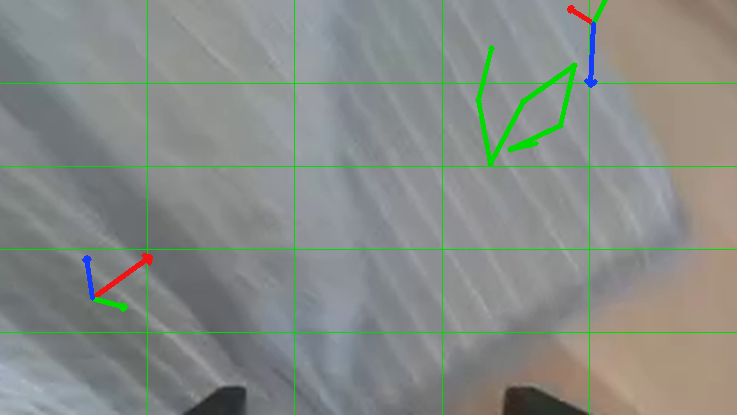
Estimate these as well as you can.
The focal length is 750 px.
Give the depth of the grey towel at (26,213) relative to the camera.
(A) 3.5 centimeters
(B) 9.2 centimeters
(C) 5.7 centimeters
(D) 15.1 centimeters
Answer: D
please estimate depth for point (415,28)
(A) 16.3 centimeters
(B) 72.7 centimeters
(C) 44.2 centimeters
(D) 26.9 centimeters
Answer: A
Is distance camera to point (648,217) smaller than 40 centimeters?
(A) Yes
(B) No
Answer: A
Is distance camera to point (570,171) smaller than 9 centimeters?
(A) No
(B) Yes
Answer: A
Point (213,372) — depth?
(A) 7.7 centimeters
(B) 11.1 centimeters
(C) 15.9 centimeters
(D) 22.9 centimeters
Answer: C
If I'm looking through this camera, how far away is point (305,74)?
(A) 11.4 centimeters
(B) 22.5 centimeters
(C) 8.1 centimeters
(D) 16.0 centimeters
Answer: D
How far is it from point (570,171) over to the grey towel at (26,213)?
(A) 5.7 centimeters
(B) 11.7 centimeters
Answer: B
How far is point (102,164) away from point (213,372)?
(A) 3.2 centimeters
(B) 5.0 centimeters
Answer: B
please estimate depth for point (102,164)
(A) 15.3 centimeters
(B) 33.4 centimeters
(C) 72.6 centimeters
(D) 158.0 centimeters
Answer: A
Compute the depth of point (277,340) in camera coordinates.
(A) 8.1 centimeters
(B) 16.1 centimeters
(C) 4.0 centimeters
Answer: B
